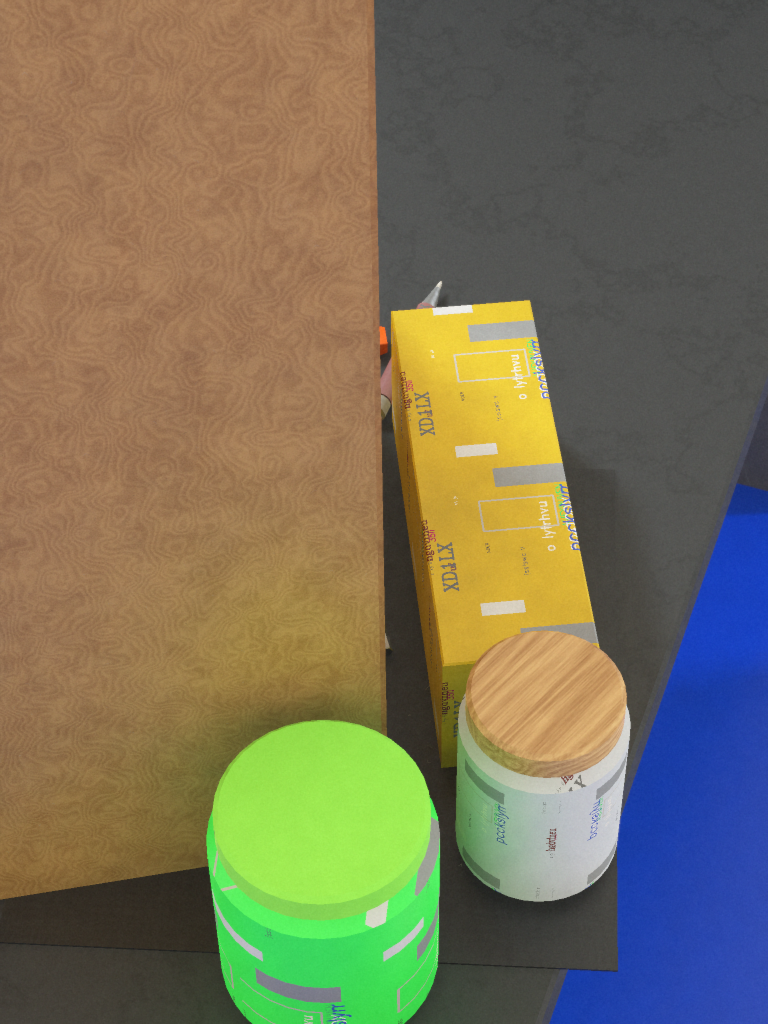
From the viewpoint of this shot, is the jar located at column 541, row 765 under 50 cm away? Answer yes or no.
No.
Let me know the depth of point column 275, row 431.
The camera sees point column 275, row 431 at a depth of 77.8 cm.
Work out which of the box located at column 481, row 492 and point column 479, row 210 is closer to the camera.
Of the box located at column 481, row 492 and point column 479, row 210, the lower depth value goes to the box located at column 481, row 492.
